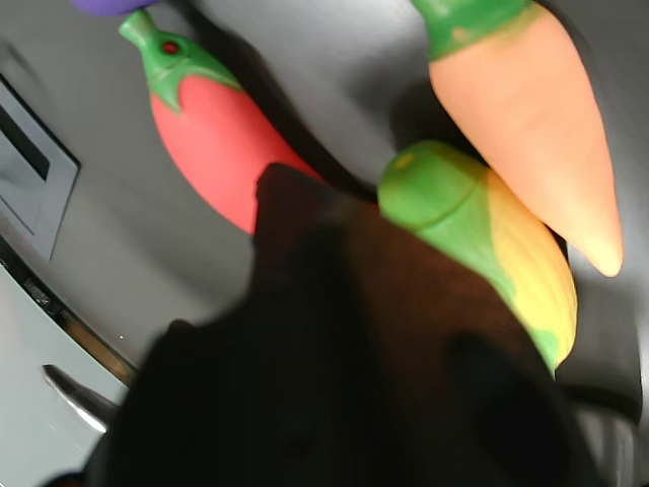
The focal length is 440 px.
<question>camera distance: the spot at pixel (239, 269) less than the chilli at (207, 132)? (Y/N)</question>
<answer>N</answer>
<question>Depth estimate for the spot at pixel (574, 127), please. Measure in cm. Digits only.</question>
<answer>9.8</answer>
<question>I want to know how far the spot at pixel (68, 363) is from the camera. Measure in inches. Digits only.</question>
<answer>16.5</answer>
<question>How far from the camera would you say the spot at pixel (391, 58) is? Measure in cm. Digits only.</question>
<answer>14.4</answer>
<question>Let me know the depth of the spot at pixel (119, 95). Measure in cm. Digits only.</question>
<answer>20.1</answer>
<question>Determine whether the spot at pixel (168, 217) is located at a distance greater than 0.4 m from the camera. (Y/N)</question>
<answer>N</answer>
